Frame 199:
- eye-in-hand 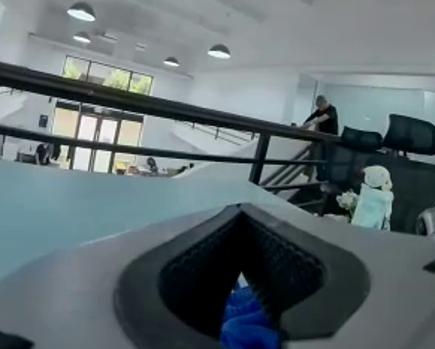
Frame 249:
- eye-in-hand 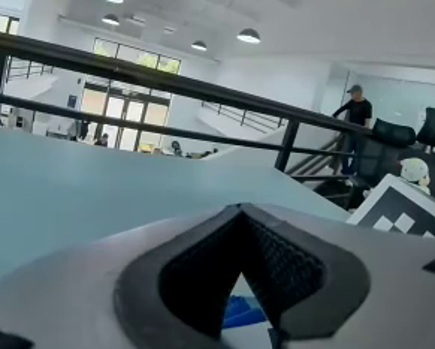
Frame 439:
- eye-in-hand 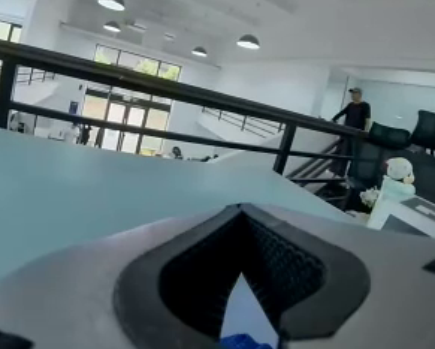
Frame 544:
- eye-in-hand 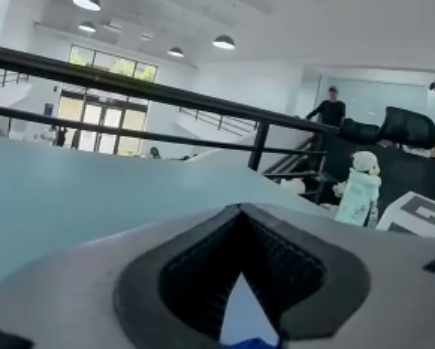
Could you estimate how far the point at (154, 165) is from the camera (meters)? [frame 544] 0.78 m.
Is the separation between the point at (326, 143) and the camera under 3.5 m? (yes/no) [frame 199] Yes.
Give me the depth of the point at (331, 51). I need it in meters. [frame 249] 4.12 m.
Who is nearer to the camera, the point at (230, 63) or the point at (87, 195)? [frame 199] The point at (87, 195).
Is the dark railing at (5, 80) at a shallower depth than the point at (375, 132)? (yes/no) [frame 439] Yes.
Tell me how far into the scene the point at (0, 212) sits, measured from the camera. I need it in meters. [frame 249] 0.27 m.
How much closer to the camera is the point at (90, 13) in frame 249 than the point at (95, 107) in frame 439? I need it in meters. 1.66 m.
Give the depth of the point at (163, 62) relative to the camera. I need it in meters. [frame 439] 6.21 m.
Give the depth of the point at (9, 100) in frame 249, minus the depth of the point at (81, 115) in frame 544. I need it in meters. -6.10 m.
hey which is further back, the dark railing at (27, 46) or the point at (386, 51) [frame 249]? The point at (386, 51).
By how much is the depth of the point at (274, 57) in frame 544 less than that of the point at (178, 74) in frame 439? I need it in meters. 1.57 m.
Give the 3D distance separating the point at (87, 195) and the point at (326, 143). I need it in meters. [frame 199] 1.73 m.
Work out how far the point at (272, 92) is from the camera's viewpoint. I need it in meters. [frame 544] 5.32 m.
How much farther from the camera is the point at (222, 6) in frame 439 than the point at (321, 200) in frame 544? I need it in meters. 3.36 m.
